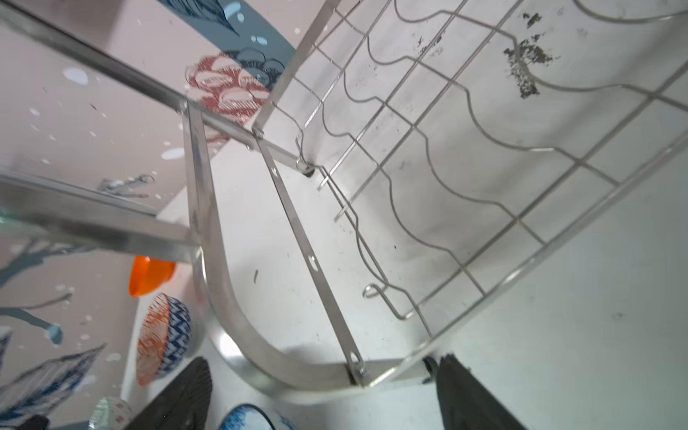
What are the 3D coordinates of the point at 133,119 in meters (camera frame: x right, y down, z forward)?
(-0.415, -0.177, 0.513)

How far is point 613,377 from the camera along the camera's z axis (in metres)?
0.14

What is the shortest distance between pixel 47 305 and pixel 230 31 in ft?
2.20

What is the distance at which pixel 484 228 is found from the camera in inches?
7.73

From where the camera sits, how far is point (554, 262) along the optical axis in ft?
0.56

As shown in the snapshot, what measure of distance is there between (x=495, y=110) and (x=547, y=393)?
0.560ft

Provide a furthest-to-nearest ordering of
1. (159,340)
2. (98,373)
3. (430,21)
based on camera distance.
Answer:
(98,373)
(159,340)
(430,21)

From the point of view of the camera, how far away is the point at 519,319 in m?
0.17

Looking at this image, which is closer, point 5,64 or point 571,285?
point 571,285

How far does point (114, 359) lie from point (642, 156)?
2.977 ft

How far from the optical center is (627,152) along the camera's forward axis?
16.1 centimetres

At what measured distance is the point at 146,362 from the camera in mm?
399

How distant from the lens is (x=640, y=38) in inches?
6.69

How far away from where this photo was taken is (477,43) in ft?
0.77

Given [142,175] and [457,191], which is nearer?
[457,191]

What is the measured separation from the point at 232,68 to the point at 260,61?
5.1 cm

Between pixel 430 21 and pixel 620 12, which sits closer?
pixel 620 12

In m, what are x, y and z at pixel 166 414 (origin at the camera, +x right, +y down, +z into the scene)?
(-0.046, 0.048, 0.068)

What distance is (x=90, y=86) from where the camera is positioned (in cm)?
44.7

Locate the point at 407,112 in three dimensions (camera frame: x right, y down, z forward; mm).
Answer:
(58, -89, 263)

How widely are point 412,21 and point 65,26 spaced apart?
0.49 meters

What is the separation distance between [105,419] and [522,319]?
2.132 ft

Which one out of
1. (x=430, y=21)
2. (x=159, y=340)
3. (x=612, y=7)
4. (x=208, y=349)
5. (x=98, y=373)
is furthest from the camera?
(x=98, y=373)
